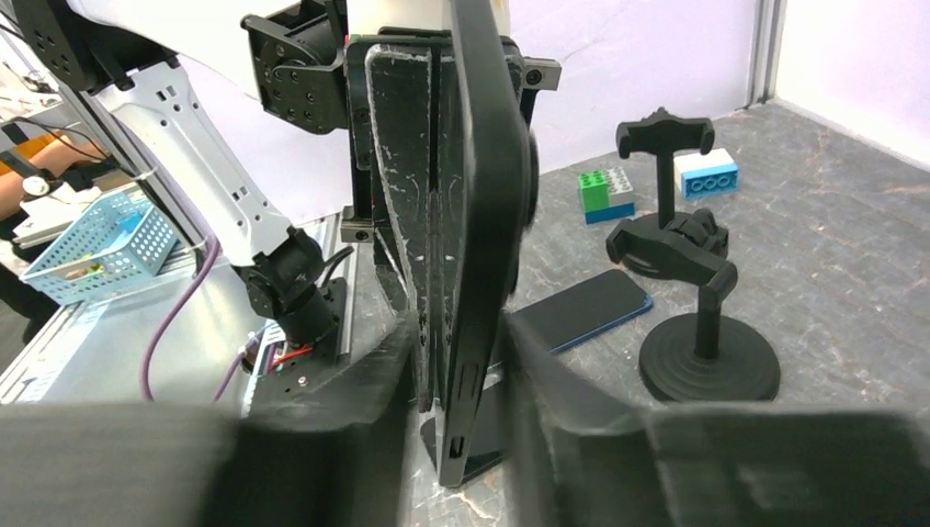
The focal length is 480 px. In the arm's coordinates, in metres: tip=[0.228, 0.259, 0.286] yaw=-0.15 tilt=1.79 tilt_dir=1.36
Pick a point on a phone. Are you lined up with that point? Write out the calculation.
Phone: at (569, 317)
Spot straight below the gripper: below the picture
Offset right in the picture ≈ 0.053 m
Offset up in the picture ≈ 0.258 m
Picture right, in the arm's axes = (cos(yaw), sin(yaw)) = (cos(-0.15), sin(-0.15)) = (0.989, -0.149)
Picture up, in the arm's axes = (-sin(yaw), cos(yaw)) = (0.149, 0.989)
Move = offset right × picture right + offset up × picture up = 0.053 × (0.989, -0.149) + 0.258 × (0.149, 0.989) = (0.091, 0.247) m
Goal = tip + move = (0.228, 0.259) + (0.091, 0.247) = (0.319, 0.506) m
Distance to move = √(0.091² + 0.247²) = 0.263 m
Lined up (within 0.02 m)? 0.263 ≥ 0.02, so no
